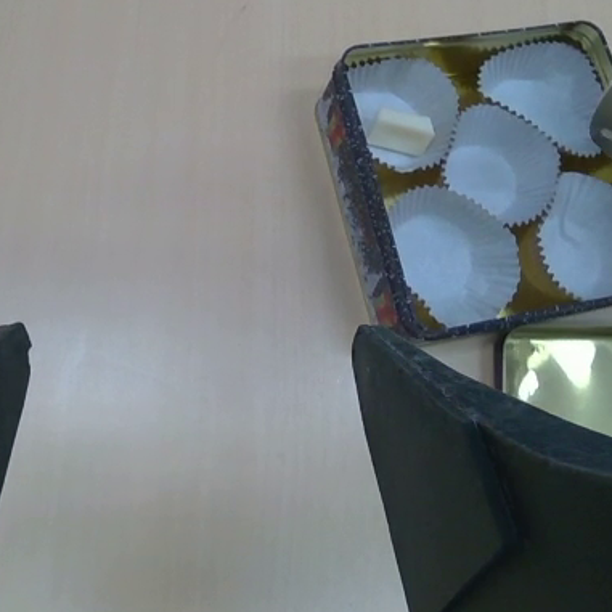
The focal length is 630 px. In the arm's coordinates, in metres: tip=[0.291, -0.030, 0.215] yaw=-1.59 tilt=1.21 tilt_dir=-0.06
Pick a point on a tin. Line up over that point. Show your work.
Tin: at (357, 219)
Going straight down, the gripper lands at: (168, 417)
Error right in the image: about 0.105 m
Error up in the image: about 0.108 m
Image right, in the arm's axes = (cos(yaw), sin(yaw)) = (cos(-1.59), sin(-1.59)) = (-0.019, -1.000)
Image up, in the arm's axes = (-sin(yaw), cos(yaw)) = (1.000, -0.019)
Move = error right * image right + error up * image up = 0.105 * (-0.019, -1.000) + 0.108 * (1.000, -0.019) = (0.106, -0.107) m
Target = tip + move = (0.291, -0.030) + (0.106, -0.107) = (0.397, -0.137) m
Length of the move = sqrt(0.106^2 + (-0.107)^2) = 0.151 m
Lined up already (within 0.02 m)? 0.151 >= 0.02, so no
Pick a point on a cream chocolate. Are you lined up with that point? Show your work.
Cream chocolate: at (399, 127)
Going straight down, the gripper lands at: (168, 417)
Error right in the image: about 0.134 m
Error up in the image: about 0.167 m
Image right, in the arm's axes = (cos(yaw), sin(yaw)) = (cos(-1.59), sin(-1.59)) = (-0.019, -1.000)
Image up, in the arm's axes = (-sin(yaw), cos(yaw)) = (1.000, -0.019)
Move = error right * image right + error up * image up = 0.134 * (-0.019, -1.000) + 0.167 * (1.000, -0.019) = (0.164, -0.137) m
Target = tip + move = (0.291, -0.030) + (0.164, -0.137) = (0.455, -0.167) m
Length of the move = sqrt(0.164^2 + (-0.137)^2) = 0.214 m
Lined up (within 0.02 m)? 0.214 >= 0.02, so no
